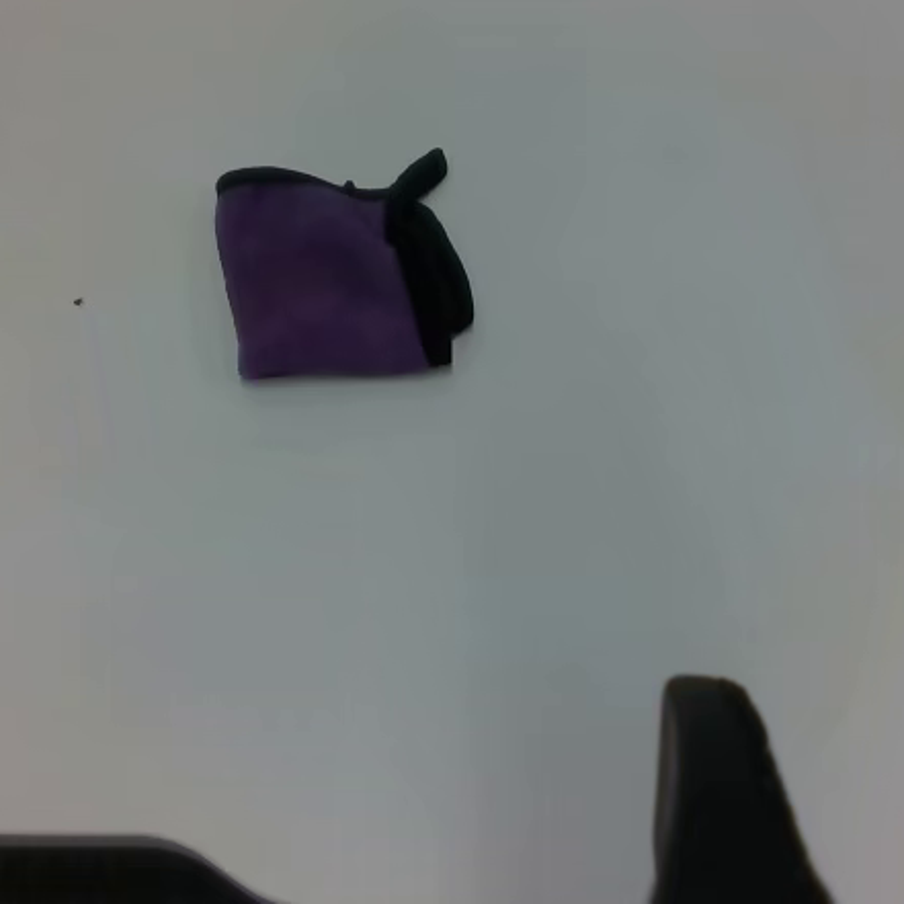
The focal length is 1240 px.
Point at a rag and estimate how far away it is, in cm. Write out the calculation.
Location: (320, 290)
Edge pixels: (224, 282), (457, 258)
Size in pixels = √((457 - 224)² + (282 - 258)²) = 234 px
Actual size ≈ 10.8 cm
Depth = focal length · actual size / size in pixels = 1240 · 10.8 / 234 = 57.2 cm
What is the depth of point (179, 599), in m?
0.50
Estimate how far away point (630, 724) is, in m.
0.48
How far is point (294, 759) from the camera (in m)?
0.47
